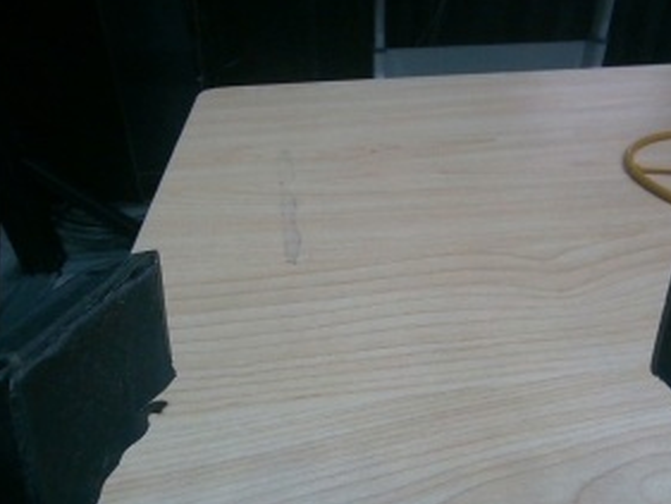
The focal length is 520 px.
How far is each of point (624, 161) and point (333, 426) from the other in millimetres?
283

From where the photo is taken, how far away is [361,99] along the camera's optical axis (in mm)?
500

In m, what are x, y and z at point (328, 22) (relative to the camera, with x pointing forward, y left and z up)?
(1.609, 0.019, 0.707)

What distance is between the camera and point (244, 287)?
24.4 centimetres

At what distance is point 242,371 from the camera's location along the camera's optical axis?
19.7cm

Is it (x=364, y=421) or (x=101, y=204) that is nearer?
(x=364, y=421)

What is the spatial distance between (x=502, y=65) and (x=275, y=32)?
2.570 ft

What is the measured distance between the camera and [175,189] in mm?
340

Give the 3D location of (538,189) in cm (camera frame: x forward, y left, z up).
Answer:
(31.4, -12.6, 3.8)

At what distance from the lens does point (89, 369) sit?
0.070 meters

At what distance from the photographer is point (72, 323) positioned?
69 mm

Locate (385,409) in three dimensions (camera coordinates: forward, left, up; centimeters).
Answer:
(17.7, -1.7, -5.4)

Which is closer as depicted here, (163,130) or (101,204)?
(101,204)

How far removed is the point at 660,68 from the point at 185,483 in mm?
635

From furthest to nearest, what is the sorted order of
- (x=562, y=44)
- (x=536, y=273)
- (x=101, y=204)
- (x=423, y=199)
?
1. (x=562, y=44)
2. (x=101, y=204)
3. (x=423, y=199)
4. (x=536, y=273)

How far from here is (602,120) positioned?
42.1 cm

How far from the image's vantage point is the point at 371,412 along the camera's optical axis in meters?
0.177

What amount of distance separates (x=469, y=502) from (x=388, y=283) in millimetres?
112

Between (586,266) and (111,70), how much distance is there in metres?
1.342

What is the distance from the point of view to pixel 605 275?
235 millimetres

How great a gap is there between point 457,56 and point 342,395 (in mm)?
1770

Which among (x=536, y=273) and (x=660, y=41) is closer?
(x=536, y=273)

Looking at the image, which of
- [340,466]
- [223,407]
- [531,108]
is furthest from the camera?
[531,108]
